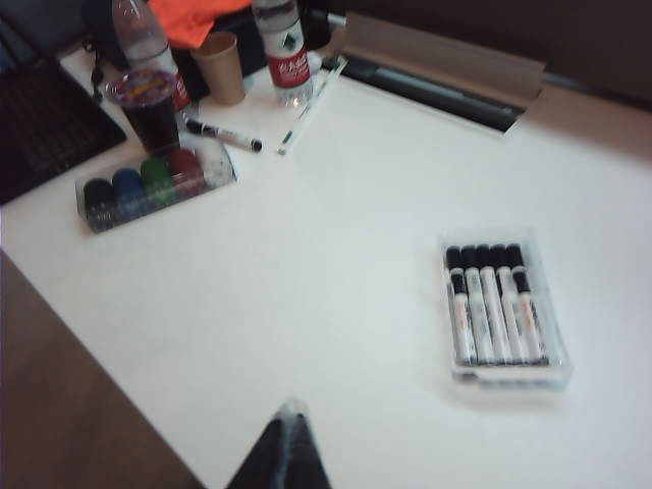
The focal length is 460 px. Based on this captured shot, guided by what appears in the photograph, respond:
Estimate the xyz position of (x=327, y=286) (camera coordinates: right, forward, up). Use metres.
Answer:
(-0.005, 0.523, -0.050)

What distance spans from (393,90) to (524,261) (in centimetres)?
38.7

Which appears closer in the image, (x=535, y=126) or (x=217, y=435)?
(x=217, y=435)

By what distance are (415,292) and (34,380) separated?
3.902 feet

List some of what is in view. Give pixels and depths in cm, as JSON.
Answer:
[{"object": "packaging box", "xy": [507, 310], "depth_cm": 45.8}]

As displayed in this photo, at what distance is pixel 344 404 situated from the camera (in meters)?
0.435

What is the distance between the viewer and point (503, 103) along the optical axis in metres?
0.692

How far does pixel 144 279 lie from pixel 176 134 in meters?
0.238

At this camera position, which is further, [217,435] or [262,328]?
[262,328]

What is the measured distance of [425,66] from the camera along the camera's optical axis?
778mm

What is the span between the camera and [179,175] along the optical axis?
0.630 meters

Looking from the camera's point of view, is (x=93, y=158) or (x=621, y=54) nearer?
(x=621, y=54)

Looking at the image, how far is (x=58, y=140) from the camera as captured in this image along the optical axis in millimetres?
748

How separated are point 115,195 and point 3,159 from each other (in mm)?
266

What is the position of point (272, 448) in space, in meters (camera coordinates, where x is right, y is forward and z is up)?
(-0.011, 0.083, -0.037)

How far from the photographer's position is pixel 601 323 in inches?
17.88

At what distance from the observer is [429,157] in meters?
0.640

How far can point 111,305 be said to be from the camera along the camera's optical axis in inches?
21.54
